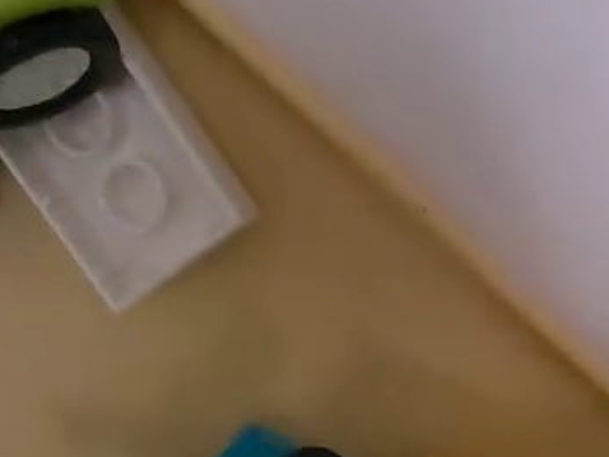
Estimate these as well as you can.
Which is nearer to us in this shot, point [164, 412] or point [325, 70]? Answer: point [325, 70]
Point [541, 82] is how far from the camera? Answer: 117 mm
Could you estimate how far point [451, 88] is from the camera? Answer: 122 mm
